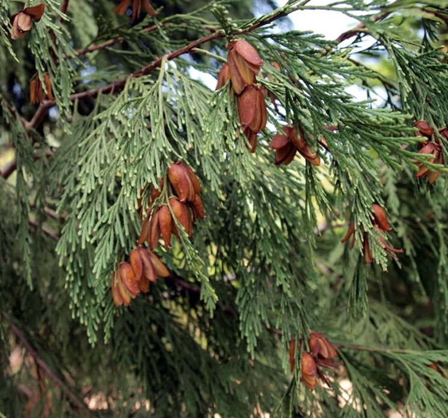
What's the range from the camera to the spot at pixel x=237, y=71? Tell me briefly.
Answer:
Roughly 13.0 inches from the viewpoint.
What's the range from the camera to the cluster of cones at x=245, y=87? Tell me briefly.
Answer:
Roughly 13.1 inches from the viewpoint.
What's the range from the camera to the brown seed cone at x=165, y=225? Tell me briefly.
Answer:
Roughly 13.3 inches from the viewpoint.
